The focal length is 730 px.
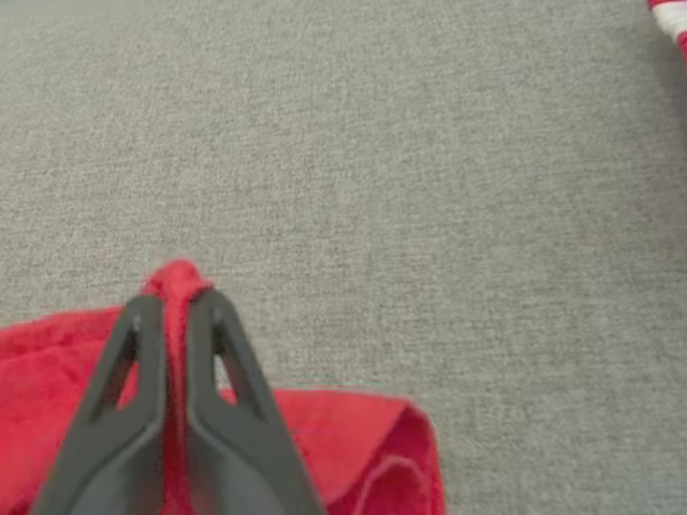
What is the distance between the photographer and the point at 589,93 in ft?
0.71

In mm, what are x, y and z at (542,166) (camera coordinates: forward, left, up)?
(200, -48, 23)

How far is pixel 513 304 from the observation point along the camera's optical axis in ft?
0.57

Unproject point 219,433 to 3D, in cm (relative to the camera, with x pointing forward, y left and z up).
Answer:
(7.4, 1.3, -1.8)

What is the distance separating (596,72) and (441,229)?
72 millimetres

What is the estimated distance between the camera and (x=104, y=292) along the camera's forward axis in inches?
7.26

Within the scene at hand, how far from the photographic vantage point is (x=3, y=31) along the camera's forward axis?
1.033ft

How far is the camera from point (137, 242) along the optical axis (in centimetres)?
19.6

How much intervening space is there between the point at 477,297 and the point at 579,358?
0.02m

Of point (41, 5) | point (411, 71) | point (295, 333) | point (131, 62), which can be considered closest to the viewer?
point (295, 333)

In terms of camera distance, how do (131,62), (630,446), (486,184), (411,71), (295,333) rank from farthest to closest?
(131,62) → (411,71) → (486,184) → (295,333) → (630,446)

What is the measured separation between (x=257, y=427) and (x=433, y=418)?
0.282ft

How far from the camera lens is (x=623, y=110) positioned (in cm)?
21.1

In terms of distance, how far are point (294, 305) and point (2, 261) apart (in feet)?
0.29

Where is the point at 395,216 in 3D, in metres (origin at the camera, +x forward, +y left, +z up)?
(0.193, -0.013, 0.011)

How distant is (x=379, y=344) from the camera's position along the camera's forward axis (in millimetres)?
169

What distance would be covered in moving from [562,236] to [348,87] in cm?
8.3

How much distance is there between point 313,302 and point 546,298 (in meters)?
0.05

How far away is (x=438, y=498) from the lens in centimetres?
14.0

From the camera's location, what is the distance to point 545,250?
0.18m

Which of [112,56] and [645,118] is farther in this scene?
[112,56]

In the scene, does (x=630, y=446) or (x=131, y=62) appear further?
(x=131, y=62)

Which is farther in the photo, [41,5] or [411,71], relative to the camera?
[41,5]
